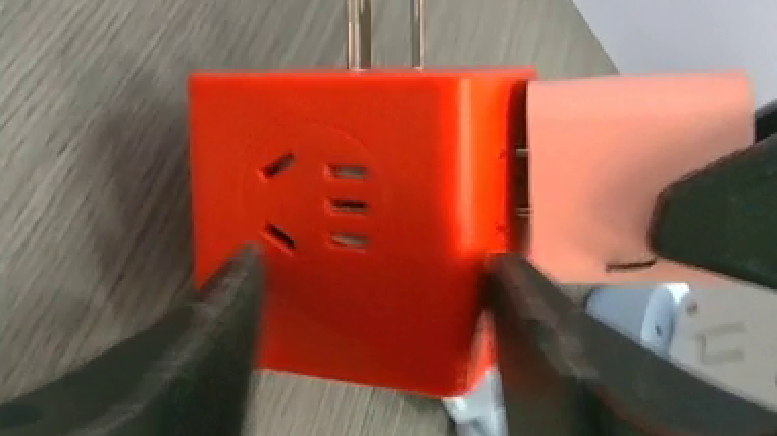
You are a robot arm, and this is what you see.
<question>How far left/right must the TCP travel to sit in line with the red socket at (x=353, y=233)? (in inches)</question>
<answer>0.2 in left.</answer>
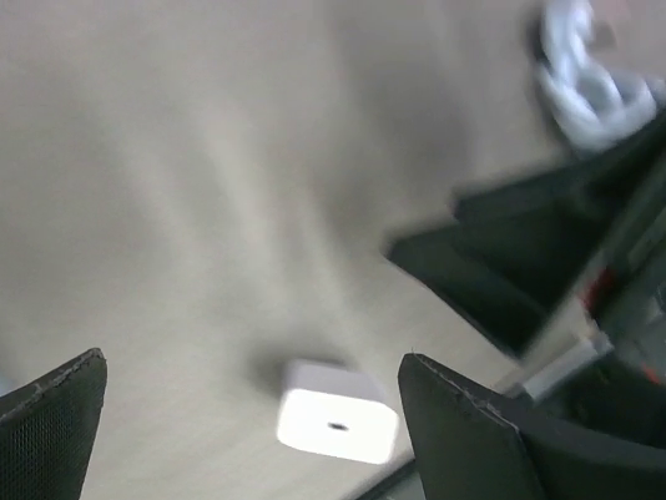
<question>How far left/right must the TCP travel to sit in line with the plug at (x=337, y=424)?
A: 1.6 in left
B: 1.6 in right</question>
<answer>B</answer>
